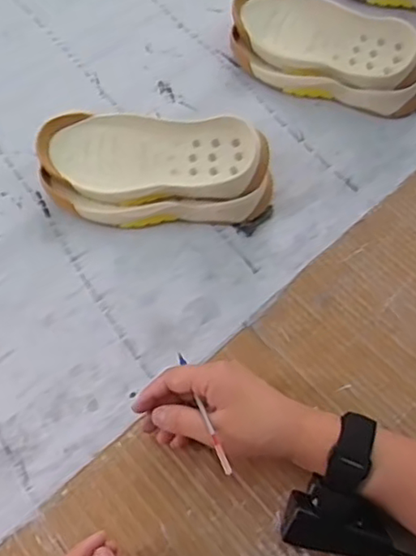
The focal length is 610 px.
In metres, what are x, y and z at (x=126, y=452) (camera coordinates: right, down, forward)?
(-0.063, 0.135, 0.476)

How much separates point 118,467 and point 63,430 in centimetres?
7.5

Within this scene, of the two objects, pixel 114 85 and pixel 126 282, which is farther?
pixel 114 85

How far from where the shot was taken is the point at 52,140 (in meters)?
0.627

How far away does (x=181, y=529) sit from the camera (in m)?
0.444

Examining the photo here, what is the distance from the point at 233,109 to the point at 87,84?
174 millimetres

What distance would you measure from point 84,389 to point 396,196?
33.0 centimetres

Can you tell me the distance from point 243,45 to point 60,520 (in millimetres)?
517

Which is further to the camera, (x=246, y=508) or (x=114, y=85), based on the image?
(x=114, y=85)

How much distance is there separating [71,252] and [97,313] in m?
0.073

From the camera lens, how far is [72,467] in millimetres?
508

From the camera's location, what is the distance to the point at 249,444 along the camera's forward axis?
1.348ft

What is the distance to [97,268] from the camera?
0.592 m

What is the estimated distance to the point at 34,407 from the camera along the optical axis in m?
0.536

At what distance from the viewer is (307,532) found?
405 mm

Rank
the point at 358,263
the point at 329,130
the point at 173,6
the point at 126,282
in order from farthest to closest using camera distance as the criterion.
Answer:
1. the point at 173,6
2. the point at 329,130
3. the point at 126,282
4. the point at 358,263

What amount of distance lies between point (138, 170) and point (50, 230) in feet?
0.344

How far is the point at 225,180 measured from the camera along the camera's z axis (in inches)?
22.57

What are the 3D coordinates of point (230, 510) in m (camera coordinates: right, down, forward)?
(0.017, 0.170, 0.446)

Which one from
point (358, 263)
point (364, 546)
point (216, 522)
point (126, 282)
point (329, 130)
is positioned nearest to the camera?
point (364, 546)

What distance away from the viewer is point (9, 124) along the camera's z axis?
0.691 m

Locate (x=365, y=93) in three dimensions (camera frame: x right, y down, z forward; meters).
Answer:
(0.167, -0.194, 0.641)
